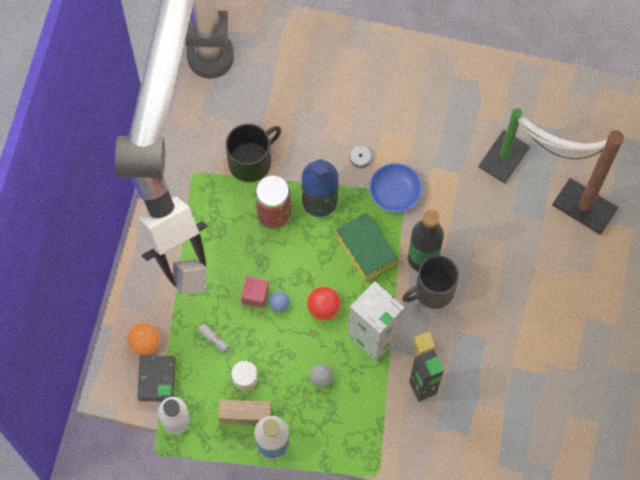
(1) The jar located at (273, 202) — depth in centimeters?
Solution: 306
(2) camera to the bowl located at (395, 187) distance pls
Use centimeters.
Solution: 320
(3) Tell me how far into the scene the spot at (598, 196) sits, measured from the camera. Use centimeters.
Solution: 319
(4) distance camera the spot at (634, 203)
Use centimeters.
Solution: 320
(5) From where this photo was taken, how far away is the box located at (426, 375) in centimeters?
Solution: 290
